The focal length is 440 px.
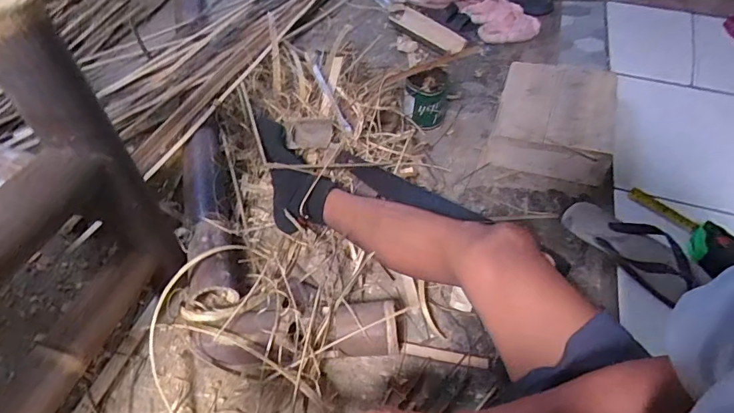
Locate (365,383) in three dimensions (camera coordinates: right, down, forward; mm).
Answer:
(-3, 268, 665)

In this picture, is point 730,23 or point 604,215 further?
point 730,23

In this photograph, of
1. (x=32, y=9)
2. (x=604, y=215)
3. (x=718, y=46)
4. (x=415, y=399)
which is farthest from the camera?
(x=718, y=46)

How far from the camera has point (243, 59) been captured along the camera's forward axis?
3.496 feet

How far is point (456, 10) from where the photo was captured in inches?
47.78

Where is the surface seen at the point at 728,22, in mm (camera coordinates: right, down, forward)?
(941, -479, 1138)

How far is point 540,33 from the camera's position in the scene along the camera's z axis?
1201 mm

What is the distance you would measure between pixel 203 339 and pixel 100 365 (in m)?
0.168

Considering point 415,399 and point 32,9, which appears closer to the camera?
point 32,9

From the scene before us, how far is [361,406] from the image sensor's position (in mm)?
647

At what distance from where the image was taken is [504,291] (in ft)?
1.849

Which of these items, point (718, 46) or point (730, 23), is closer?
point (730, 23)

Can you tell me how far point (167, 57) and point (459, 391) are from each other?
924 millimetres

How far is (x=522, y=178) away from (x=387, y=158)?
0.948ft

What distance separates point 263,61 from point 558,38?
2.640ft

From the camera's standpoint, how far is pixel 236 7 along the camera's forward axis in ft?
3.992

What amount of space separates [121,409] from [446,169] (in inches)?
27.88

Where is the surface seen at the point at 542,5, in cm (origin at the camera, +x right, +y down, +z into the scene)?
(50.9, -58.2, 126.5)

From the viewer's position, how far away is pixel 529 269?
564 mm

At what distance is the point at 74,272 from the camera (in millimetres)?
767

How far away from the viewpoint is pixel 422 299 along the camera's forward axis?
723 mm

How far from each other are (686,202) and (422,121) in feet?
1.759

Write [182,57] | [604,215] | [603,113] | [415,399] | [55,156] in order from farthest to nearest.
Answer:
[182,57]
[603,113]
[604,215]
[415,399]
[55,156]
